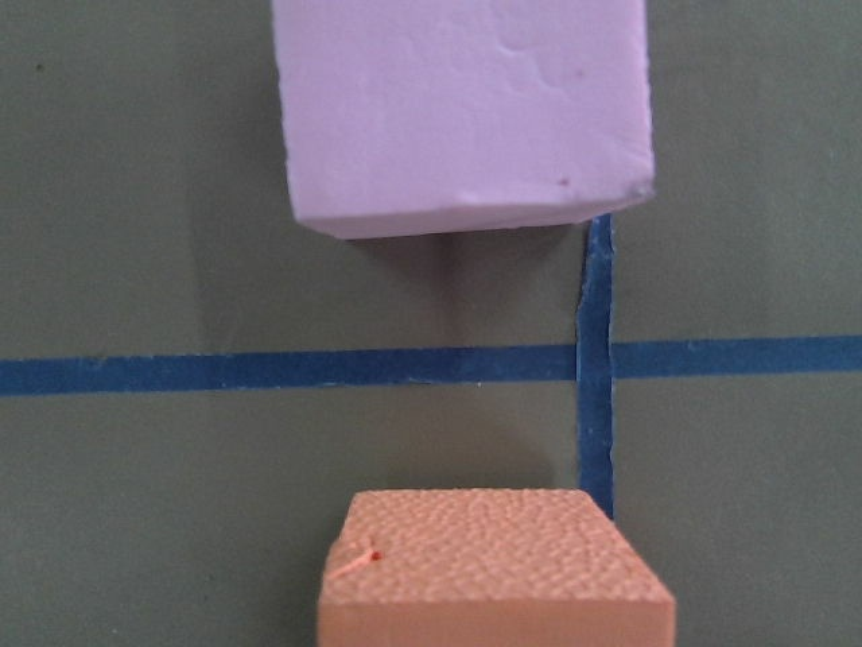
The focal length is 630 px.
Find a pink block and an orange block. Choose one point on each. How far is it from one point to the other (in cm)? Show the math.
Pink block: pixel (441, 115), depth ≈ 10.5 cm
Orange block: pixel (428, 566), depth ≈ 11.3 cm
Difference in the image plane ≈ 7.9 cm
Depth difference = 11.3 - 10.5 = 0.8 cm
Distance = sqrt(difference in the image plane^2 + depth difference^2) = sqrt(7.9^2 + 0.8^2) = 7.9 cm
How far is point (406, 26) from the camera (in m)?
0.104
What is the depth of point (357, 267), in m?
0.166
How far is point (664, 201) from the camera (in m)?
0.165
